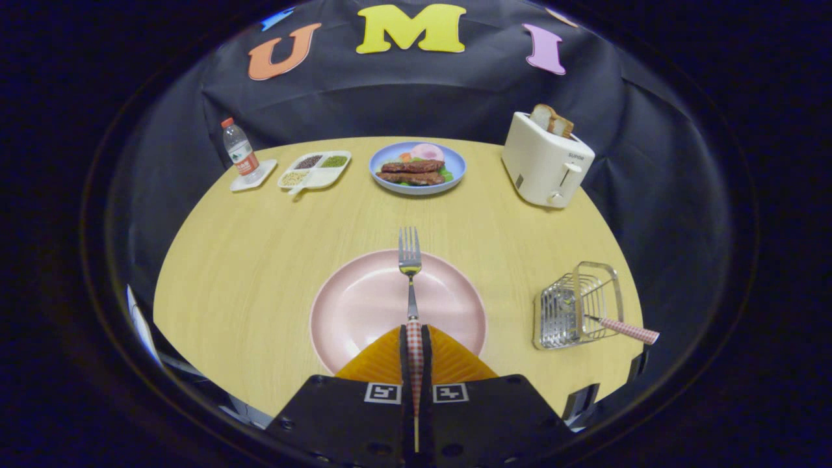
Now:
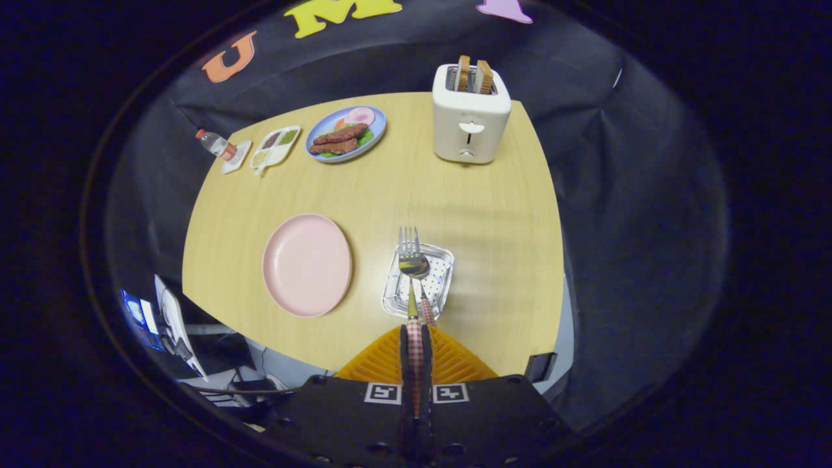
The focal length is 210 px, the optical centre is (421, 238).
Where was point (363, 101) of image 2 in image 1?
[420, 140]
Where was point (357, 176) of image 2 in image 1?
[448, 213]
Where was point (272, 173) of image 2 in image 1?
[312, 198]
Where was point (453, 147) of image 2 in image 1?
[546, 189]
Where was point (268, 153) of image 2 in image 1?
[307, 174]
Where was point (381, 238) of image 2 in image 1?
[502, 283]
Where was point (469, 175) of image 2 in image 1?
[554, 220]
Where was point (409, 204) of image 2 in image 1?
[518, 245]
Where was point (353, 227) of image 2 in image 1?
[463, 270]
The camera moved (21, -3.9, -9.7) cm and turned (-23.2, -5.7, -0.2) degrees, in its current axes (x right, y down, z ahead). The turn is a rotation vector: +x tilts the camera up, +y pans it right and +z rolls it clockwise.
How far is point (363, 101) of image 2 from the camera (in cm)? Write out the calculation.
In image 1: (420, 140)
Lens distortion: too large to triangulate
Depth ~ 46.2 cm
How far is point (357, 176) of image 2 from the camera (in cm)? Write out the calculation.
In image 1: (448, 213)
Lens distortion: too large to triangulate
Depth ~ 39.9 cm
